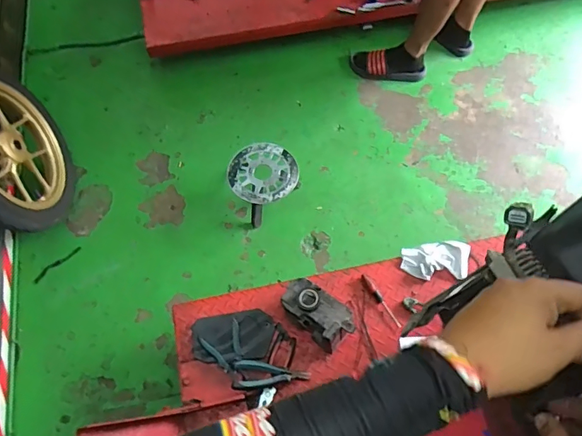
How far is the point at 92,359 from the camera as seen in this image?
1.337 meters

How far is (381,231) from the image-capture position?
1.506m

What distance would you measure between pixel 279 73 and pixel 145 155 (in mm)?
594

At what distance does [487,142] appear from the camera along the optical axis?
64.96 inches

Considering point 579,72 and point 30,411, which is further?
point 579,72

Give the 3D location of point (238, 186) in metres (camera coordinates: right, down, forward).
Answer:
(-0.160, -0.096, 1.430)

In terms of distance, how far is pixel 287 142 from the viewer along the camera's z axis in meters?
1.672

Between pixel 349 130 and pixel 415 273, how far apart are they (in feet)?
2.098

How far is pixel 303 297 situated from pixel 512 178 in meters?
0.920

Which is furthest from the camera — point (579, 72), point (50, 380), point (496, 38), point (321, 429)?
point (496, 38)

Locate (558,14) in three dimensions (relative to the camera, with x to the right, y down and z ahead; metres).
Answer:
(1.126, -0.854, 1.963)

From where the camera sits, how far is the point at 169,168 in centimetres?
162.3

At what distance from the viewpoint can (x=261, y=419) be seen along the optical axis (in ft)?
1.031

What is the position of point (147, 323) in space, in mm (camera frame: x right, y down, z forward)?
(-423, 312, 1381)

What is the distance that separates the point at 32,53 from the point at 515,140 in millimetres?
1850

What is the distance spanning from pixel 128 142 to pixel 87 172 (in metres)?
0.180

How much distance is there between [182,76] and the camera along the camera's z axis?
1.860m

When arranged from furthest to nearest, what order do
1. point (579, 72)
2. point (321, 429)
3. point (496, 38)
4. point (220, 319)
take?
point (496, 38)
point (579, 72)
point (220, 319)
point (321, 429)

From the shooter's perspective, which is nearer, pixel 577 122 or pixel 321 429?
pixel 321 429

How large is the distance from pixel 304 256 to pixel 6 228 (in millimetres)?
941

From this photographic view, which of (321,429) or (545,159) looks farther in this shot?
(545,159)

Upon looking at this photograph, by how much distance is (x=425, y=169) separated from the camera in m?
1.599

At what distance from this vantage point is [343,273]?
1.273 m
